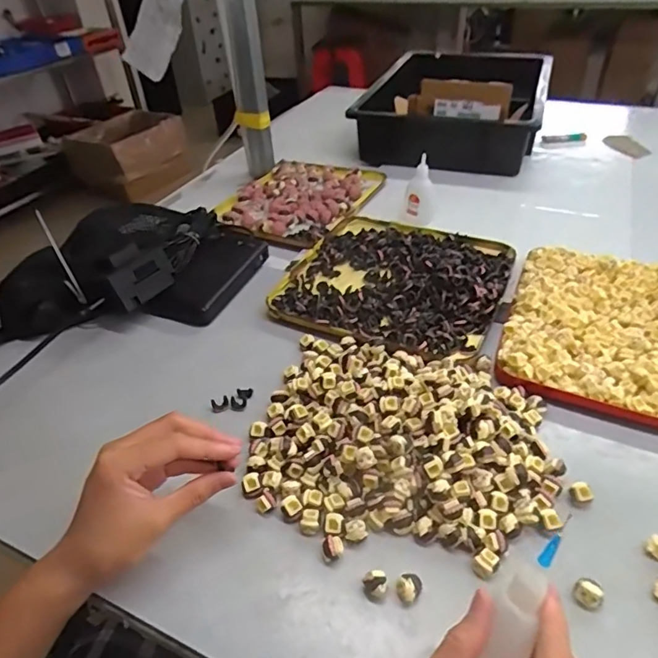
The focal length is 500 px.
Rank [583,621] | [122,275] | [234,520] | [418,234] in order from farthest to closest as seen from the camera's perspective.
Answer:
1. [418,234]
2. [122,275]
3. [234,520]
4. [583,621]

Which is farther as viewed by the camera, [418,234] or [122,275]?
[418,234]

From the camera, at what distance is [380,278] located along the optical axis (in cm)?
60.0

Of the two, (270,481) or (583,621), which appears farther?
(270,481)

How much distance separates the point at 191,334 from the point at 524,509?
14.70 inches

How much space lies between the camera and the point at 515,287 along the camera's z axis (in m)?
0.558

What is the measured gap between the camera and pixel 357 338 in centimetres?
51.4

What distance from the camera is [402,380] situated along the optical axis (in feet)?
1.410

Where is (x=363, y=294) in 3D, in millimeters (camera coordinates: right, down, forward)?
(39, -39, 561)

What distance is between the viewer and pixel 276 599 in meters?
0.334

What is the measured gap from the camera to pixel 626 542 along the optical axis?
35.4 cm

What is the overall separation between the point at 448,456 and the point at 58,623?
0.938 feet

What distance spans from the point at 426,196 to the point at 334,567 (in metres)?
0.521

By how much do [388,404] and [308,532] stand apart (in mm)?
115

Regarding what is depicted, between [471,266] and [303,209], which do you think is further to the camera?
[303,209]

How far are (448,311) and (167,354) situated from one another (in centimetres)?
30.6

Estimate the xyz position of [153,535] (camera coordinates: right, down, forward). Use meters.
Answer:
(-0.115, 0.135, 0.323)

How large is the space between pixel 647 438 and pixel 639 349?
9.7 centimetres

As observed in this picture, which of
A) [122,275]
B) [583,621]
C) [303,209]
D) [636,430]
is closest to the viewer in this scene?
[583,621]

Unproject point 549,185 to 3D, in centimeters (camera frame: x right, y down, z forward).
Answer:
(35.7, -23.3, 80.2)

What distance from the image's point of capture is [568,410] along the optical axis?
1.429 ft

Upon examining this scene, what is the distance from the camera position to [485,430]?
0.396 meters

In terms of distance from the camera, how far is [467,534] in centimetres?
35.1
